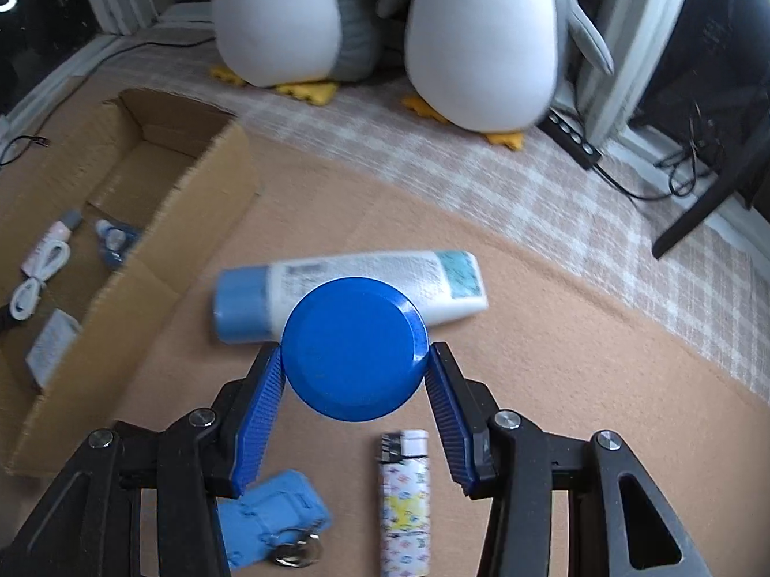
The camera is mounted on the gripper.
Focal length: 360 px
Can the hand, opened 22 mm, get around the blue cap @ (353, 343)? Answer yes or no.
no
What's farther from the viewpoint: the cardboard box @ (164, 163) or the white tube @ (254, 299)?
the cardboard box
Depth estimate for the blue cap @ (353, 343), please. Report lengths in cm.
11.1 cm
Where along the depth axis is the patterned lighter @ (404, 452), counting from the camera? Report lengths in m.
0.151 m
